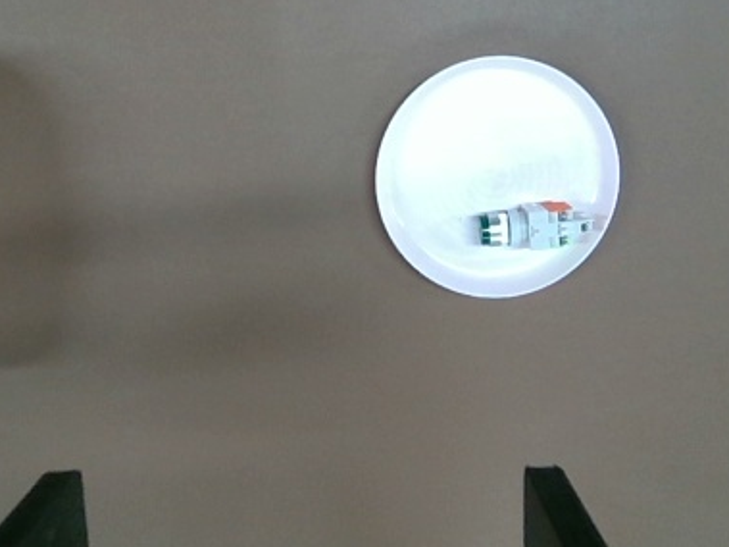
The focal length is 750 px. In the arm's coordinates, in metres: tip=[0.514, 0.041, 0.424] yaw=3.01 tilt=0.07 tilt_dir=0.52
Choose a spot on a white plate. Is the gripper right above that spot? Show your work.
White plate: at (497, 131)
Going straight down, the gripper lands at: (364, 200)
Gap right in the picture ~ 0.103 m
Gap up in the picture ~ 0.053 m
Picture right, in the arm's axes = (cos(yaw), sin(yaw)) = (cos(3.01), sin(3.01)) = (-0.991, 0.131)
Picture up, in the arm's axes = (-sin(yaw), cos(yaw)) = (-0.131, -0.991)
Move = gap right * picture right + gap up * picture up = 0.103 * (-0.991, 0.131) + 0.053 * (-0.131, -0.991) = (-0.109, -0.039) m
New position = tip + move = (0.514, 0.041) + (-0.109, -0.039) = (0.405, 0.002) m
Length of the move = sqrt((-0.109)**2 + (-0.039)**2) = 0.116 m
Lined up (within 0.02 m)? 0.116 >= 0.02, so no
